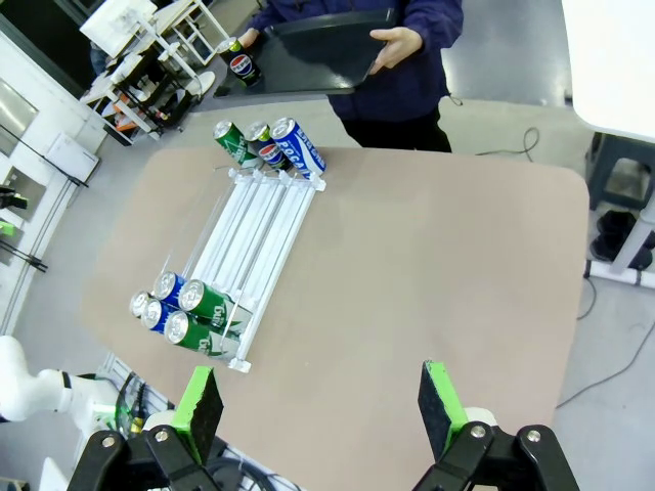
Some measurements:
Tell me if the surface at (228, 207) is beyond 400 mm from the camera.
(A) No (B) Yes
(B) Yes
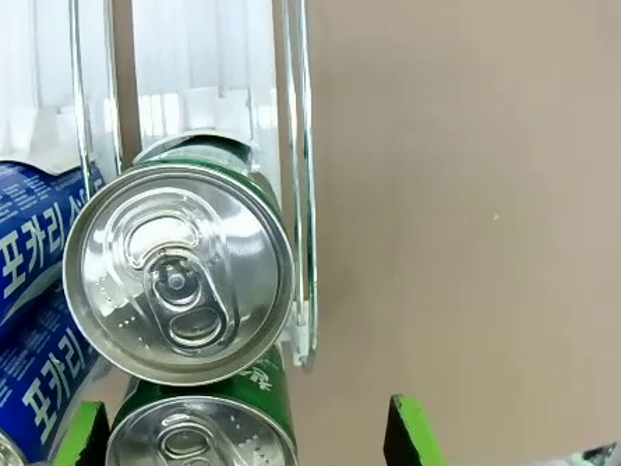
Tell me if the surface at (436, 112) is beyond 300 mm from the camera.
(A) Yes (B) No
(B) No
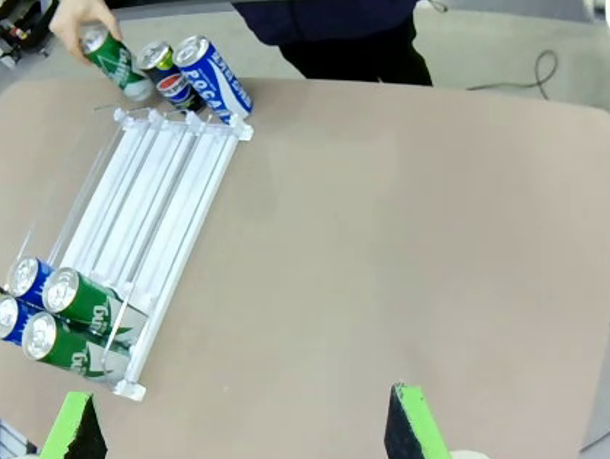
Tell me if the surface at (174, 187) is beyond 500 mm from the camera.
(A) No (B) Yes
(B) Yes
